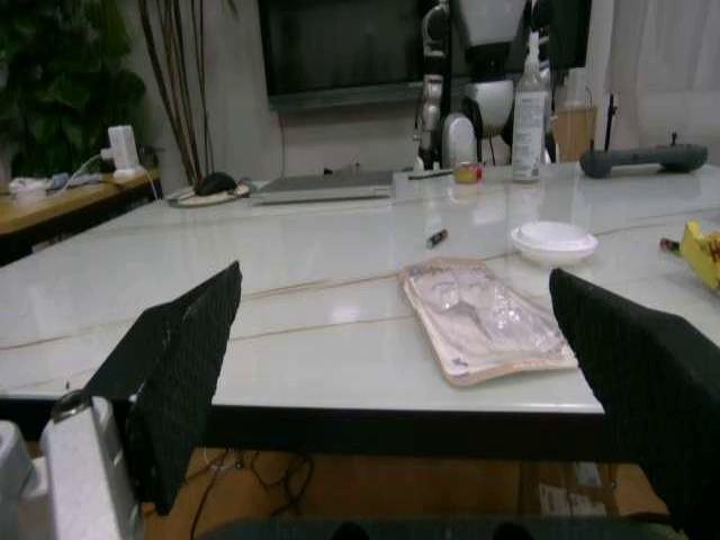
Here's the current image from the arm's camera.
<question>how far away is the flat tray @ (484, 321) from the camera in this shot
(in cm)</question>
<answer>31.9</answer>
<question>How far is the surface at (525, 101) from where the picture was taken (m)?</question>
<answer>0.714</answer>
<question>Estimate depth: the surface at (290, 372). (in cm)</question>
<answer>29.4</answer>
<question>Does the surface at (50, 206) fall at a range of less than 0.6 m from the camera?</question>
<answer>no</answer>
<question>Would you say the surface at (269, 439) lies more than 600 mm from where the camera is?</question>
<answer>no</answer>
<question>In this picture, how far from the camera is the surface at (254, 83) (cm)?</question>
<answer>251.0</answer>
